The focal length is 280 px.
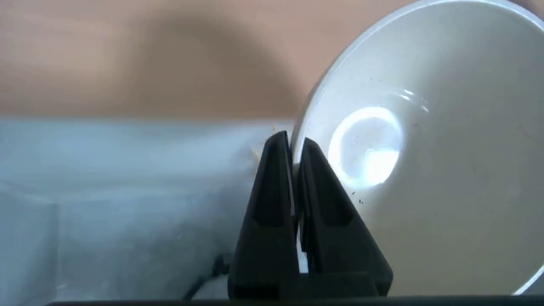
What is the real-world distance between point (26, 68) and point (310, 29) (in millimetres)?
220

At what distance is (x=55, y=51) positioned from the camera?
16.7 centimetres

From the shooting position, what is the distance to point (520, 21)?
0.359ft

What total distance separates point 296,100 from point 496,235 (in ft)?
0.527

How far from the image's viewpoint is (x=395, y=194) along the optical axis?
17.1cm

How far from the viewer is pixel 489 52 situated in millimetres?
128

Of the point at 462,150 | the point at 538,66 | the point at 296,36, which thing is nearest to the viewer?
the point at 538,66

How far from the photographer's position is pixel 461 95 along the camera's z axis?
5.94 inches

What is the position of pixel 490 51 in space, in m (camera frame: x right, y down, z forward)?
(0.103, -0.048, 0.128)

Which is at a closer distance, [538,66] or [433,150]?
[538,66]

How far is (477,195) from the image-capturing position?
15.6 cm

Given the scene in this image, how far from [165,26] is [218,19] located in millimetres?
44

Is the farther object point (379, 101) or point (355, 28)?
point (355, 28)

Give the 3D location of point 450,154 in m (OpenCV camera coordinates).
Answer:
(0.107, 0.000, 0.163)

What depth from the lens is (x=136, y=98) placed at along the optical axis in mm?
179

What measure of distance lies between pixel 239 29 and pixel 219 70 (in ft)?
0.151

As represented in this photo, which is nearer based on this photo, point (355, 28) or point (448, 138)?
point (448, 138)

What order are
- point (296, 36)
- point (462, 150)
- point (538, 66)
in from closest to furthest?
1. point (538, 66)
2. point (462, 150)
3. point (296, 36)

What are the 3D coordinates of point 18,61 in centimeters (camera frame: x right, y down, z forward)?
(-14.5, -5.3, 15.7)

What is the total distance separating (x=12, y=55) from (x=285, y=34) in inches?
7.57

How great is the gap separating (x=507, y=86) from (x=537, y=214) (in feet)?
0.219

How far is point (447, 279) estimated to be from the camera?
0.474 feet

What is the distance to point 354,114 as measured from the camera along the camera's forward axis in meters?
0.159
